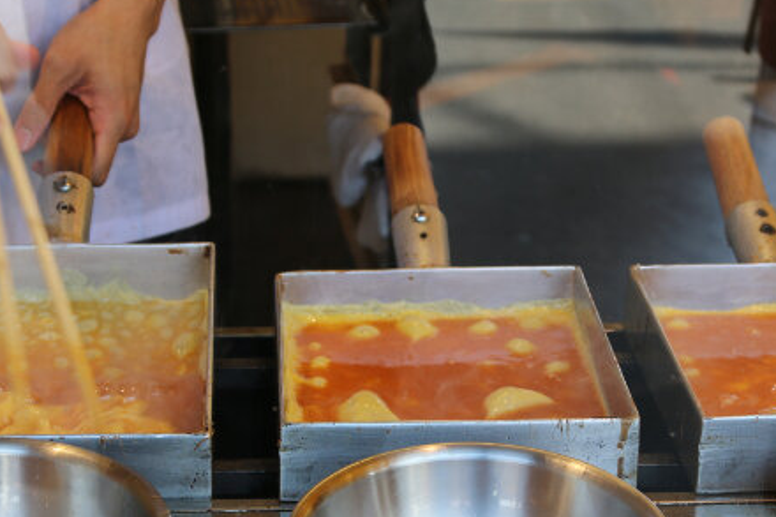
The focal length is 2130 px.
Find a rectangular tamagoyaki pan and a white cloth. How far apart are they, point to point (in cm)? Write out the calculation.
Rectangular tamagoyaki pan: pixel (78, 270), depth ~ 126.2 cm
White cloth: pixel (360, 159), depth ~ 180.1 cm
Difference in the image plane ~ 19.6 cm
Depth difference = 180.1 - 126.2 = 53.9 cm
Total distance = sqrt(difference in the image plane**2 + depth difference**2) = sqrt(19.6**2 + 53.9**2) = 57.4 cm
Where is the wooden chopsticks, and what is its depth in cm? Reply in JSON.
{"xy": [36, 239], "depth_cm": 124.4}
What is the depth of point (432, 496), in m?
1.085
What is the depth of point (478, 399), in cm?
118.8
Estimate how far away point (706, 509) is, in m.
1.125
